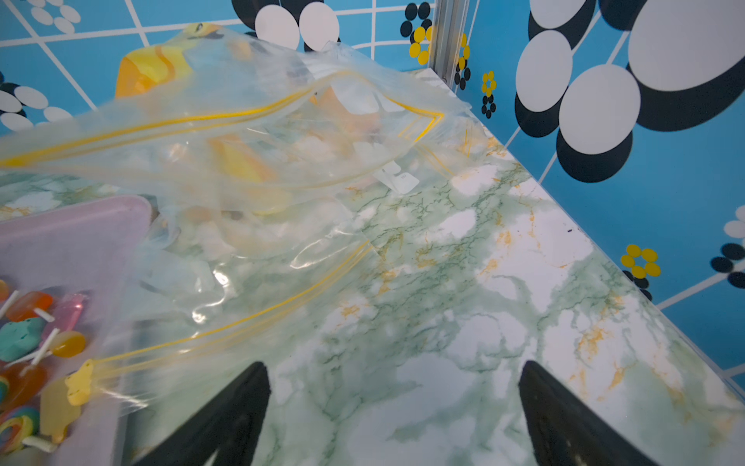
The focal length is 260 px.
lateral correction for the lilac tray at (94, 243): left
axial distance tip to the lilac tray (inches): 4.8
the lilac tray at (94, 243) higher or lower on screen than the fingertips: higher
